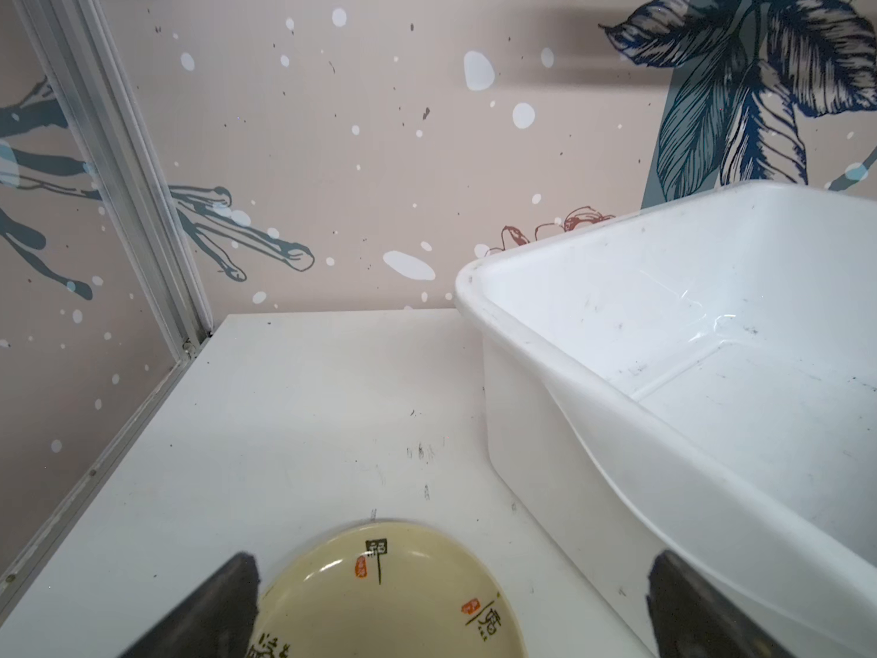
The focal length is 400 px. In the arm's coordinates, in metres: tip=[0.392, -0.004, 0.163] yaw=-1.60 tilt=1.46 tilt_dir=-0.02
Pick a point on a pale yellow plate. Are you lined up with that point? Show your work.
Pale yellow plate: pixel (397, 623)
Spot straight below the gripper: below the image
Error right in the image ≈ -0.028 m
Error up in the image ≈ 0.053 m
Image right, in the arm's axes = (cos(yaw), sin(yaw)) = (cos(-1.60), sin(-1.60)) = (-0.029, -1.000)
Image up, in the arm's axes = (-sin(yaw), cos(yaw)) = (1.000, -0.029)
Move = error right * image right + error up * image up = -0.028 * (-0.029, -1.000) + 0.053 * (1.000, -0.029) = (0.054, 0.026) m
Goal = tip + move = (0.392, -0.004) + (0.054, 0.026) = (0.446, 0.022) m
Length of the move = sqrt(0.054^2 + 0.026^2) = 0.060 m
Lined up (within 0.02 m)? 0.060 >= 0.02, so no
